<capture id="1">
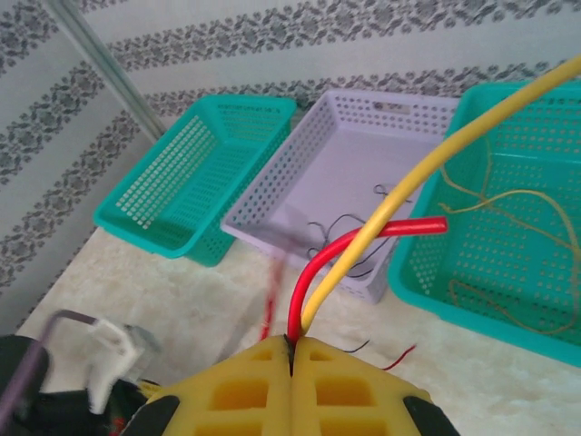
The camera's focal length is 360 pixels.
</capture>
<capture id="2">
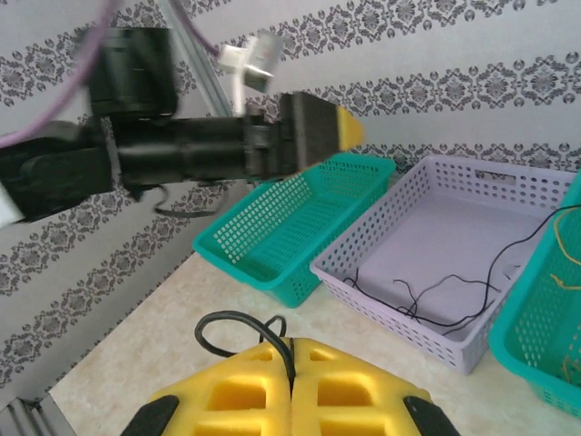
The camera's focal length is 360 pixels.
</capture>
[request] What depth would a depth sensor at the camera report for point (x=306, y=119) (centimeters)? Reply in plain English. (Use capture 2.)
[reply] The camera sees point (x=306, y=119) at a depth of 26.7 cm.
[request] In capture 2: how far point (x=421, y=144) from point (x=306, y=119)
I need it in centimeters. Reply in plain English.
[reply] In the real scene, point (x=421, y=144) and point (x=306, y=119) are separated by 47.6 cm, point to point.
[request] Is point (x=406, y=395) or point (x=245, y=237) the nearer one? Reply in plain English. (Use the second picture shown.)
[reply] Looking at point (x=406, y=395) and point (x=245, y=237), what sits nearer the lens is point (x=406, y=395).
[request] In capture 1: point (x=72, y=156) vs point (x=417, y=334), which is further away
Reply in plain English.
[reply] Of point (x=72, y=156) and point (x=417, y=334), the more distant from the viewpoint is point (x=72, y=156).
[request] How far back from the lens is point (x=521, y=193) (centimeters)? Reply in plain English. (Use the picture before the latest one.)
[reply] The z-distance from the camera to point (x=521, y=193) is 48.8 cm.
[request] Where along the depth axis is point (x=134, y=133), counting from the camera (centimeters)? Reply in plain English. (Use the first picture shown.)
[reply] The picture puts point (x=134, y=133) at a depth of 91.6 cm.
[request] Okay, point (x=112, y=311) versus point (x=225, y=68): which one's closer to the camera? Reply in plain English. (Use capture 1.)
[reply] Of point (x=225, y=68) and point (x=112, y=311), the one nearer the lens is point (x=112, y=311).
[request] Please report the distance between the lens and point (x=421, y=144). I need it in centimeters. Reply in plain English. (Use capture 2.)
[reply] From the lens, point (x=421, y=144) is about 67.6 cm away.
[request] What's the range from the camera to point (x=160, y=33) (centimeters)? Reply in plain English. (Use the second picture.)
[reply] Measured from the camera, point (x=160, y=33) is 26.1 cm away.
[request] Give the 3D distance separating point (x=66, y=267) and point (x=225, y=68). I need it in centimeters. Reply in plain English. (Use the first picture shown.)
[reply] A straight line from point (x=66, y=267) to point (x=225, y=68) would be 56.7 cm long.
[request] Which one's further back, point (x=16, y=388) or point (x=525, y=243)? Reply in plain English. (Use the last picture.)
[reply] Of point (x=16, y=388) and point (x=525, y=243), the one farther from the camera is point (x=16, y=388).
